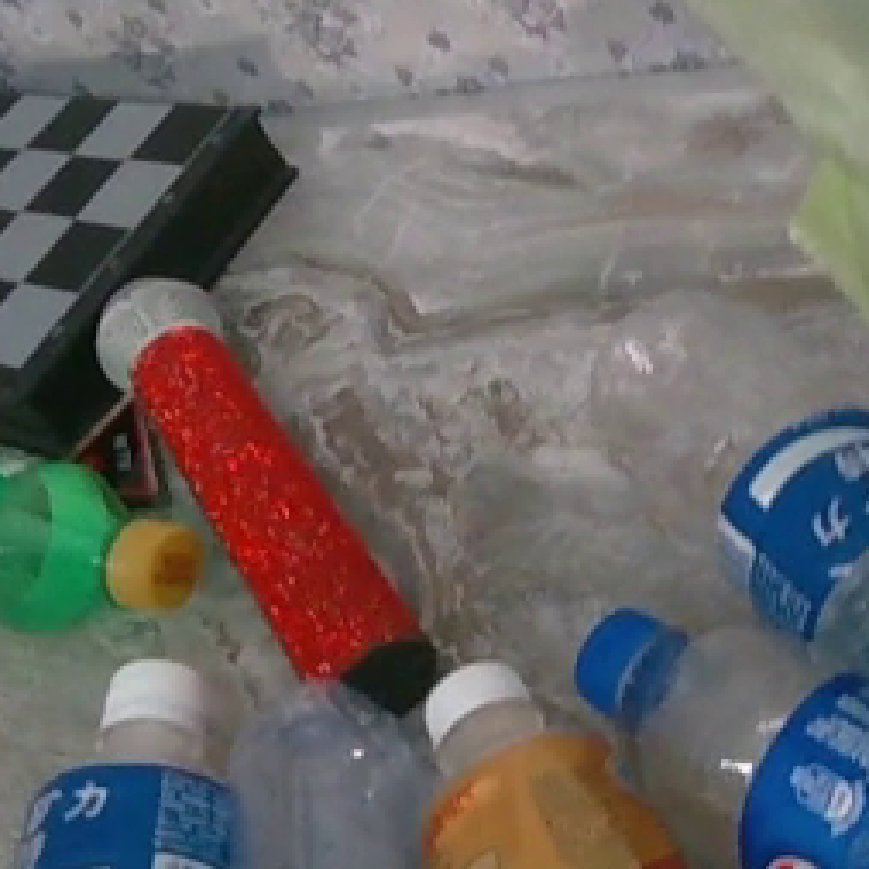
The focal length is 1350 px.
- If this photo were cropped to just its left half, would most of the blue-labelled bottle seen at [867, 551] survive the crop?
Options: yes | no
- no
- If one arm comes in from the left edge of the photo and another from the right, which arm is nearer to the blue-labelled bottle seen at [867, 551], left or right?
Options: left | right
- right
